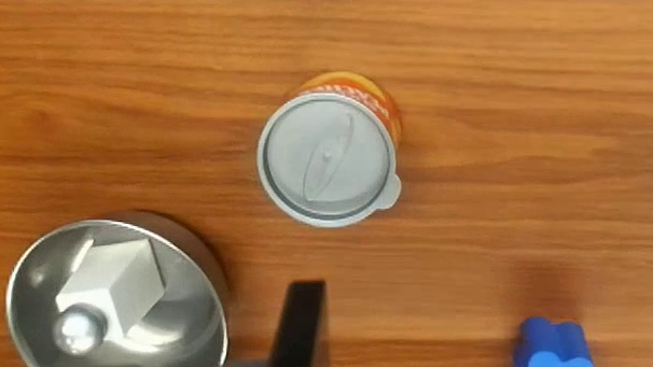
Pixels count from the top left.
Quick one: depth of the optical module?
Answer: Not in view.
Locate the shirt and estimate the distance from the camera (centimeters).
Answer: No shirt in view.
What depth does the camera see the orange can at?
Answer: 38.1 cm.
Distance of the spot at pixel [314, 116] from the lens?
Answer: 37.4 cm.
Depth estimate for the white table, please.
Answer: Not visible.
